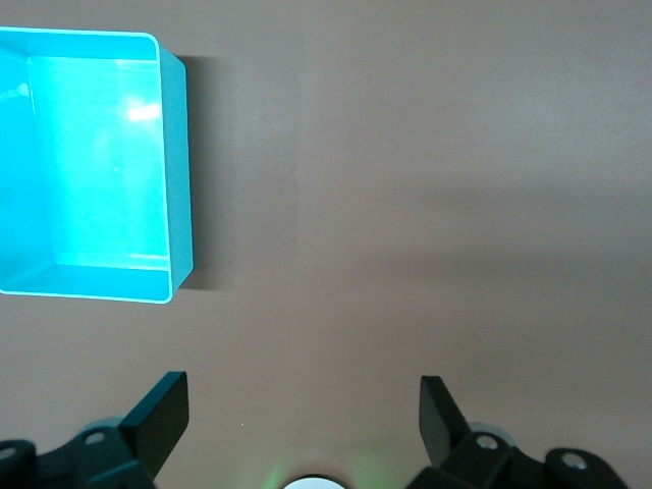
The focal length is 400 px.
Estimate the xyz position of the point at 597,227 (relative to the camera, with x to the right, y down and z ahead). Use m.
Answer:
(0.389, -0.031, 0.567)

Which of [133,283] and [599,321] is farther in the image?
[599,321]

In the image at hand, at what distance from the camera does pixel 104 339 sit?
0.64 metres

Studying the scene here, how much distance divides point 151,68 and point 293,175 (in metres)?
0.24

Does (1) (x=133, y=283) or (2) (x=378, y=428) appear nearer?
(1) (x=133, y=283)

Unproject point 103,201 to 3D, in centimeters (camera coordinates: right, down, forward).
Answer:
(-33.7, -7.1, 58.6)

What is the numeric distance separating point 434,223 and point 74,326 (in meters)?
0.59

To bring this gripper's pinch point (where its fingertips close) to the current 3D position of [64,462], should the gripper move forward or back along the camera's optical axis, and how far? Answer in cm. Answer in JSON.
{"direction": "back", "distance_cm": 6.3}

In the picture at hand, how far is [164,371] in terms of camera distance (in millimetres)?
651

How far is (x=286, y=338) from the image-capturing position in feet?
2.06

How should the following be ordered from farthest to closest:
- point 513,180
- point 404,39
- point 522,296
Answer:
point 522,296 → point 513,180 → point 404,39

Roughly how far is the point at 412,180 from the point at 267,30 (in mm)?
281

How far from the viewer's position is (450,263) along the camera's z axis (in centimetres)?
58.9

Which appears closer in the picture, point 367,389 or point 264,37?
point 264,37

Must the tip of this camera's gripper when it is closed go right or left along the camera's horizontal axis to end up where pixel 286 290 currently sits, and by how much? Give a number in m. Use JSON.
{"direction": "left", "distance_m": 0.055}

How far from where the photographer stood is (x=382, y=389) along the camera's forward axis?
64.5cm

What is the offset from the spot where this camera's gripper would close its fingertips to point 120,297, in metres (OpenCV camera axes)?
(-0.266, 0.003, 0.356)

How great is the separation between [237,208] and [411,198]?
252mm

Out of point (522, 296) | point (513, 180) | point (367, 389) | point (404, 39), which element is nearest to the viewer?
point (404, 39)

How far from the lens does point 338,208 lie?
574mm

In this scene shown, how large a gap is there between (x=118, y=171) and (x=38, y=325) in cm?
29.9

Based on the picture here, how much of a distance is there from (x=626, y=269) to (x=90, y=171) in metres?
0.81

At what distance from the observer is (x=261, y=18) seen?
516 millimetres

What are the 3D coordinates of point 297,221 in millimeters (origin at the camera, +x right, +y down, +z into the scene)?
(-46, -40, 582)

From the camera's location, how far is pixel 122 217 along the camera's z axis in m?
0.59

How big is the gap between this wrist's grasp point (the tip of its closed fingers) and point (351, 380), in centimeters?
50.4

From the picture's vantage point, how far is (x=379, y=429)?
0.66m
